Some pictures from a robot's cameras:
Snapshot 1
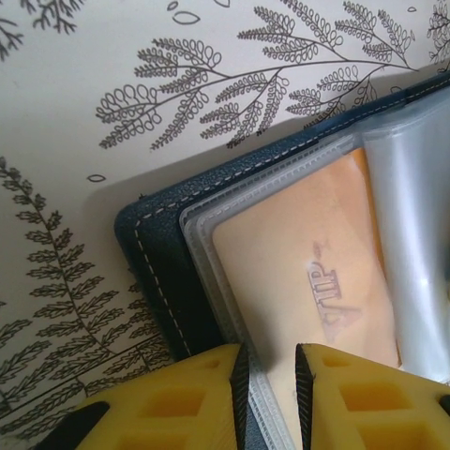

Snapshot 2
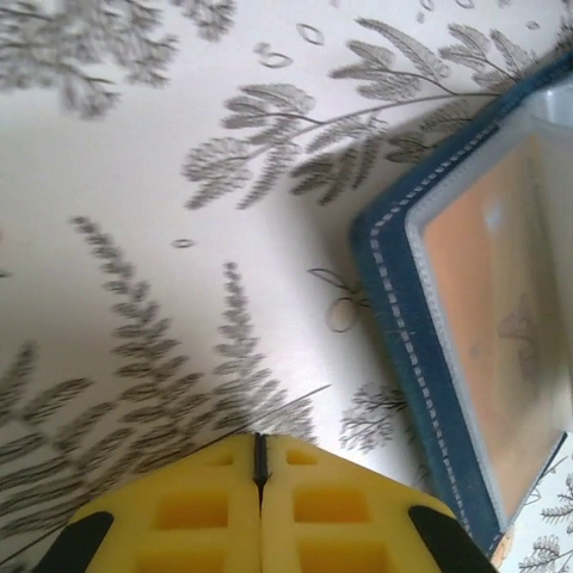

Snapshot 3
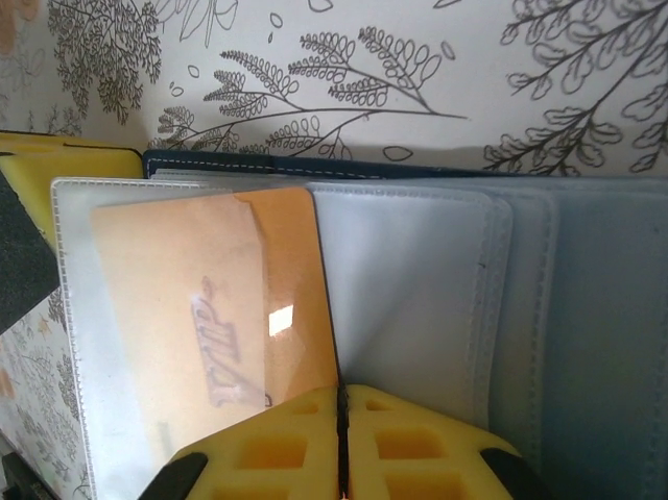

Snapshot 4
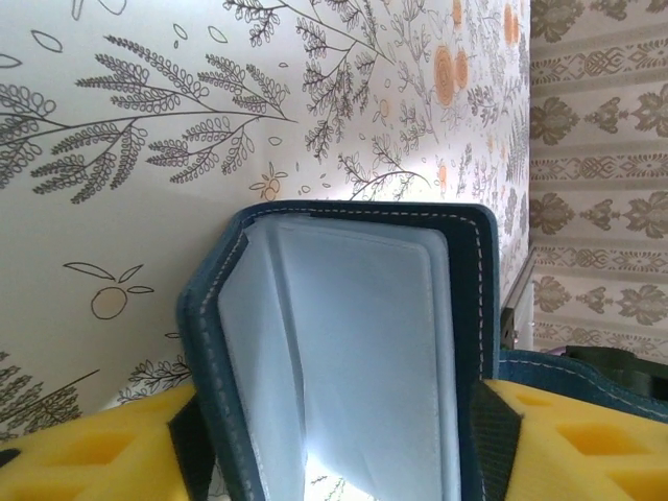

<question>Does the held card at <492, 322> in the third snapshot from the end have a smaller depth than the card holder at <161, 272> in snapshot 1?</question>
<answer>no</answer>
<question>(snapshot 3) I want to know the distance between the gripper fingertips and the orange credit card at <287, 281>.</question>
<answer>around 3.1 cm</answer>
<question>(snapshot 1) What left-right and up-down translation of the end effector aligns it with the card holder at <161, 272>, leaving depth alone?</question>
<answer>left 2.5 cm; up 2.8 cm</answer>
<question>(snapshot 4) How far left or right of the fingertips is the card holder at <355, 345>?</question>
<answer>right 0.3 cm</answer>
